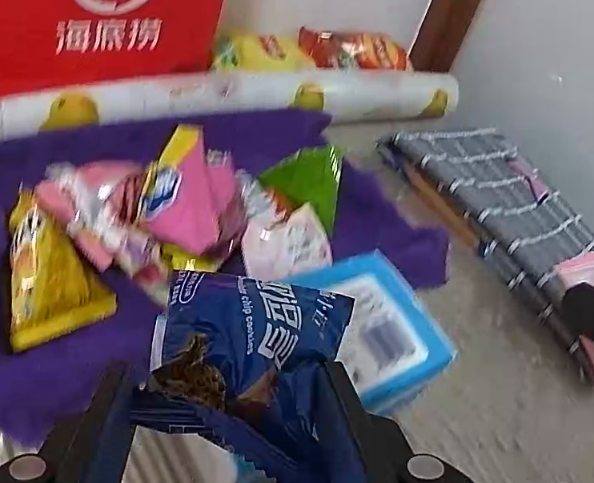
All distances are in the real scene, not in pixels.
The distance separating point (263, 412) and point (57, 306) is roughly 19.4 cm.
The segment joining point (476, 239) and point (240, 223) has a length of 26.8 cm.
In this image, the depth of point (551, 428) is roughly 33.8 cm.
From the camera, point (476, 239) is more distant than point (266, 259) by 13.7 cm.
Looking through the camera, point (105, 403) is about 9.3 cm away.
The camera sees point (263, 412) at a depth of 10.9 cm.
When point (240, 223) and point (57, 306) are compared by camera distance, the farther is point (240, 223).
